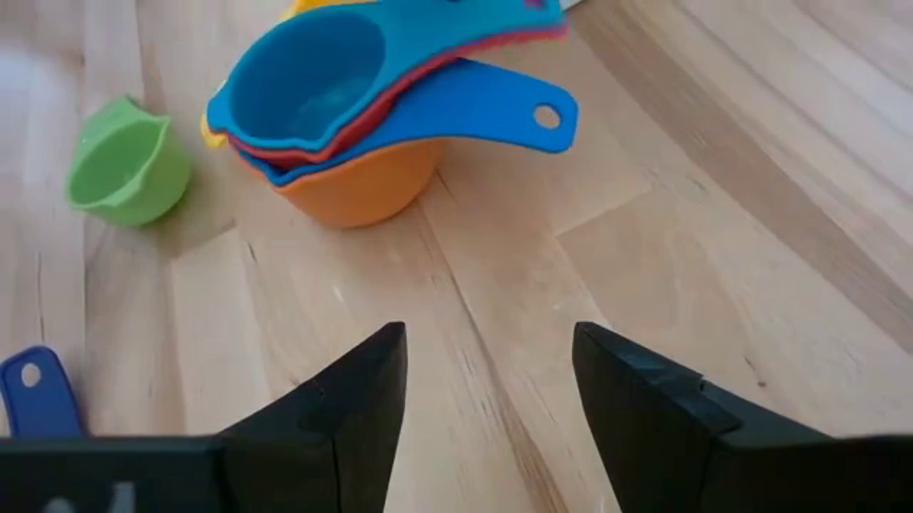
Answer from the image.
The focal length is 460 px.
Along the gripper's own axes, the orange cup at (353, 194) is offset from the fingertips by fifty-two millimetres left, fourteen millimetres up and ninety-four millimetres forward.
